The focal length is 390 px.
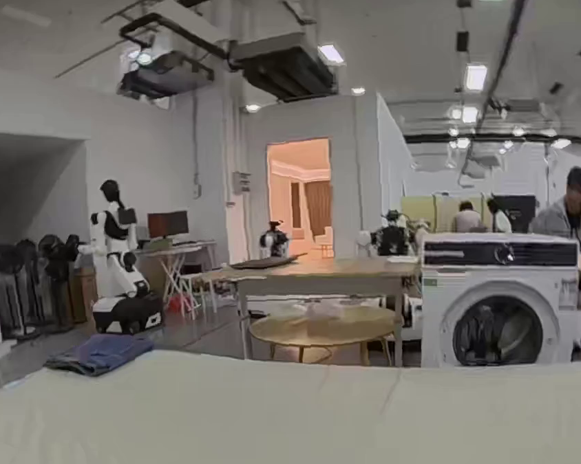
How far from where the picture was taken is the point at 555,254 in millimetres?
1177

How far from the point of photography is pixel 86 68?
275.83 inches

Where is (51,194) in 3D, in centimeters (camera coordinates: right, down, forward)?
(-342.0, -68.2, 505.7)

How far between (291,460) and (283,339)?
1.193 m

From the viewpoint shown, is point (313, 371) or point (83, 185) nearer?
point (313, 371)

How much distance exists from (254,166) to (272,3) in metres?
3.294

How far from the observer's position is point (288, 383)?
33.78 inches

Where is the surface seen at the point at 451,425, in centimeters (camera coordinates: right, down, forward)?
(28.2, 33.1, 58.3)

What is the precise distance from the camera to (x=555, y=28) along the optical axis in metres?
6.579

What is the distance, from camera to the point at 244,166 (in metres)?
6.964

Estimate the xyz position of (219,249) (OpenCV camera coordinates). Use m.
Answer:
(-1.185, 0.263, 6.481)

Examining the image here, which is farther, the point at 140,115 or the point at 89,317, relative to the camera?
the point at 140,115

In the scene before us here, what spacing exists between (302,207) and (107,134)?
3.606 meters

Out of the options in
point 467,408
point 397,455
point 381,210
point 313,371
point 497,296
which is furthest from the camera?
point 381,210

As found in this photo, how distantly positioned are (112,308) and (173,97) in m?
4.373

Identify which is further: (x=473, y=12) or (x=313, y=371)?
(x=473, y=12)

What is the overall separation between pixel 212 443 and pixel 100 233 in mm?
3601

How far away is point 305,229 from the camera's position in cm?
722.1

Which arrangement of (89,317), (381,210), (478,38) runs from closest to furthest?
1. (89,317)
2. (381,210)
3. (478,38)

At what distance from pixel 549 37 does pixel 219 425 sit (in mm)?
10003

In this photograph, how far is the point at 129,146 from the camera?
18.329 feet

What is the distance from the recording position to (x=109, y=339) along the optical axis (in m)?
1.162

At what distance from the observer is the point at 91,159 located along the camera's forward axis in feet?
16.225
